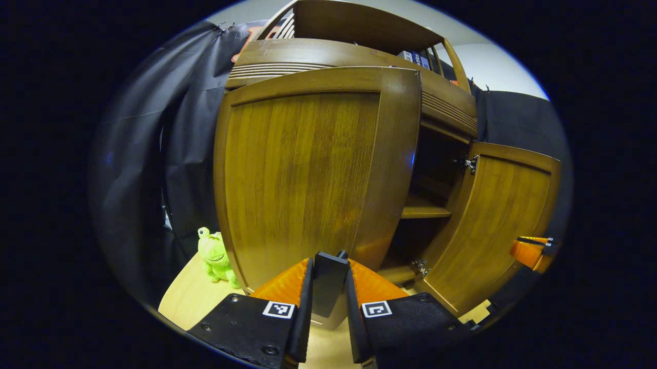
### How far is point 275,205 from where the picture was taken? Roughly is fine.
Its depth is about 6 inches.

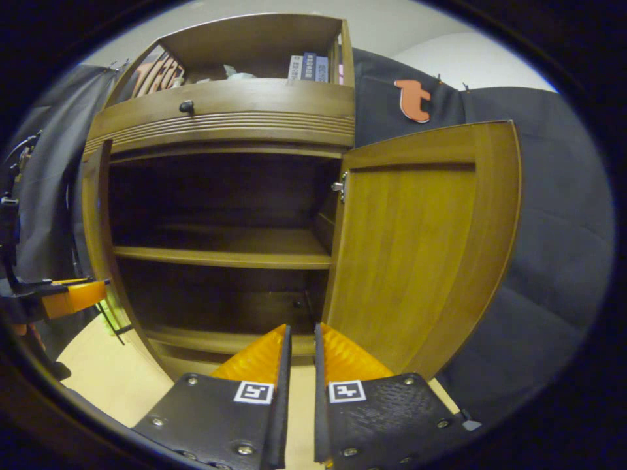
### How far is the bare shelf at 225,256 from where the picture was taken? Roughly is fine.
Its depth is about 13 inches.

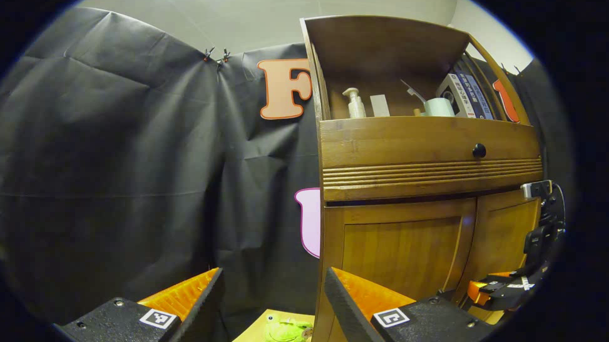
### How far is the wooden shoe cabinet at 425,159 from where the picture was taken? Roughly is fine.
Its depth is about 11 inches.

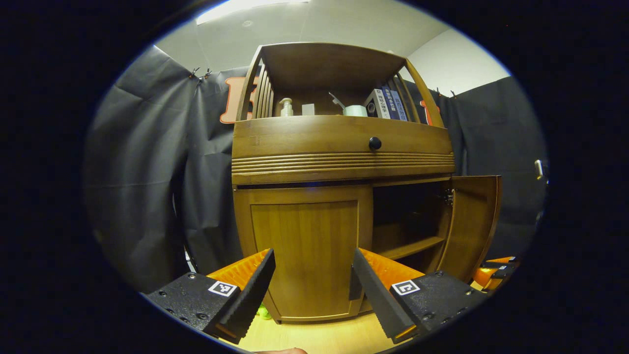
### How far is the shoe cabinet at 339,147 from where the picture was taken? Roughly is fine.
Its depth is about 12 inches.

